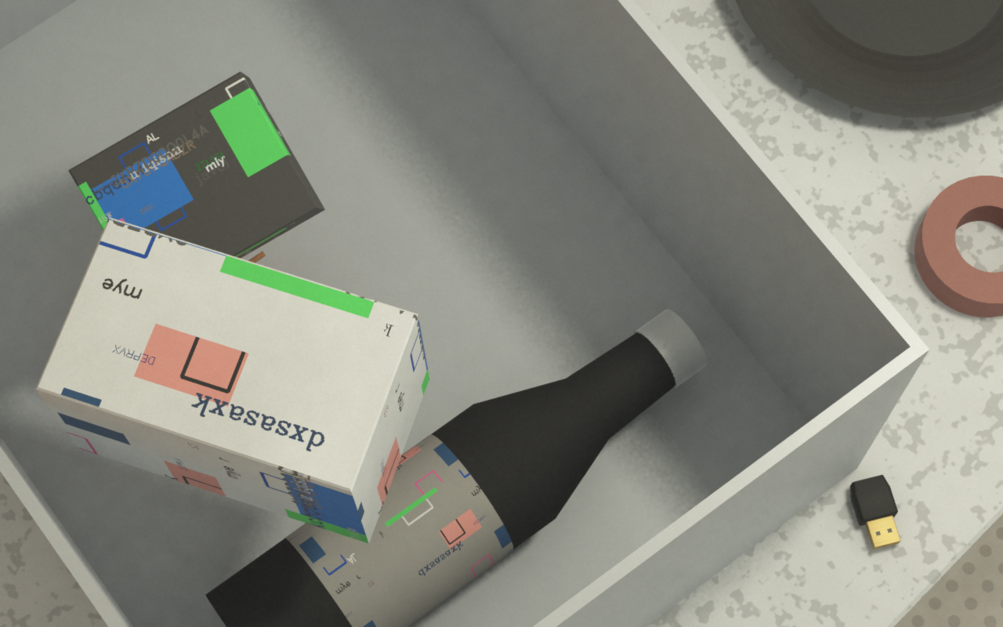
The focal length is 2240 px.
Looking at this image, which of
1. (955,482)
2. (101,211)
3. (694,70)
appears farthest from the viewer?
(694,70)

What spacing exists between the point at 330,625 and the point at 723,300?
229mm

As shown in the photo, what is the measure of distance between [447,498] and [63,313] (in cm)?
20.9

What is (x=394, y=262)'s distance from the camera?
3.326ft

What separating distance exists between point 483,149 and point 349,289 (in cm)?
9.1

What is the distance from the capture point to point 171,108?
3.404ft

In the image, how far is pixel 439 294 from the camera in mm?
1009

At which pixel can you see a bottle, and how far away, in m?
(463, 495), 0.917 m

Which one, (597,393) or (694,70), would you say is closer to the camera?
(597,393)

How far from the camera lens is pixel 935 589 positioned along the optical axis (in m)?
1.754

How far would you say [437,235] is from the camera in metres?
1.018

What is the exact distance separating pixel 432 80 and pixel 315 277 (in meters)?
0.111

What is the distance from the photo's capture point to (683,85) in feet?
2.842

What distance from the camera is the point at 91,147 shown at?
1.031 meters

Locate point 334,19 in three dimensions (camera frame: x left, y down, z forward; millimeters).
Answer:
(78, -138, 1053)

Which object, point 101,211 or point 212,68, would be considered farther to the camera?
point 212,68

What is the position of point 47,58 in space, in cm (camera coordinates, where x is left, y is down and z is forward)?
(21.2, -11.9, 104.5)

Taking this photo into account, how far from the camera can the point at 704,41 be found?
3.457ft

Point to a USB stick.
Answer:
[875, 510]
